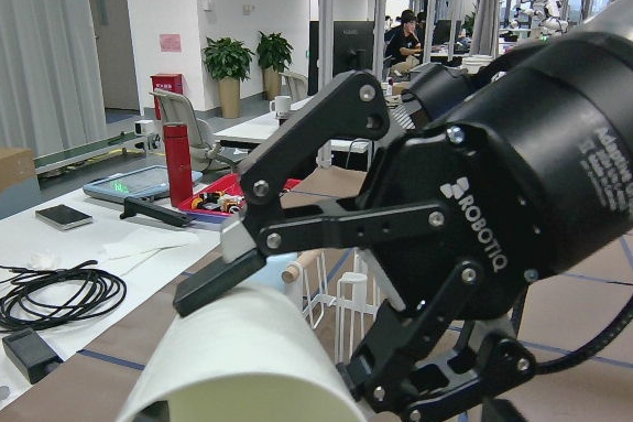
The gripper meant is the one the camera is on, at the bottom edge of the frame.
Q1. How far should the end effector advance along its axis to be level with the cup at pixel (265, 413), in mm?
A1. Estimated 20 mm.

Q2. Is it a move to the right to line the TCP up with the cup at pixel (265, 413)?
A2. no

